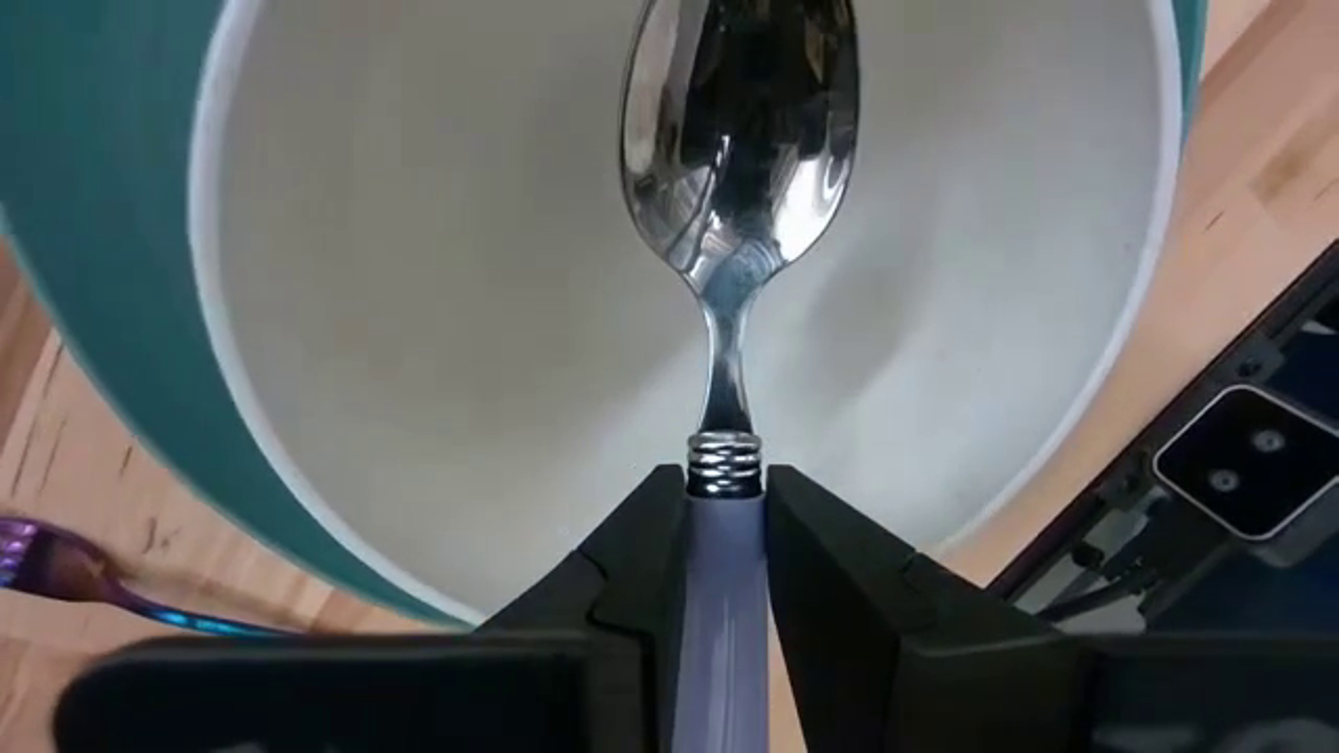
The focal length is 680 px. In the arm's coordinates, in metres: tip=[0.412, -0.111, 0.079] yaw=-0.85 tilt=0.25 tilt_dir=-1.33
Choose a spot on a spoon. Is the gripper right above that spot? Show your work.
Spoon: at (737, 126)
Where the gripper would land: (638, 306)
Offset right in the picture: about 0.002 m
Offset up in the picture: about 0.055 m
Picture right, in the arm's axes = (cos(yaw), sin(yaw)) = (cos(-0.85), sin(-0.85)) = (0.660, -0.751)
Picture up, in the arm's axes = (-sin(yaw), cos(yaw)) = (0.751, 0.660)
Move = offset right * picture right + offset up * picture up = 0.002 * (0.660, -0.751) + 0.055 * (0.751, 0.660) = (0.043, 0.035) m
New position = tip + move = (0.412, -0.111) + (0.043, 0.035) = (0.455, -0.076) m
Length of the move = sqrt(0.043^2 + 0.035^2) = 0.055 m
Lined up (within 0.02 m)? 0.055 >= 0.02, so no
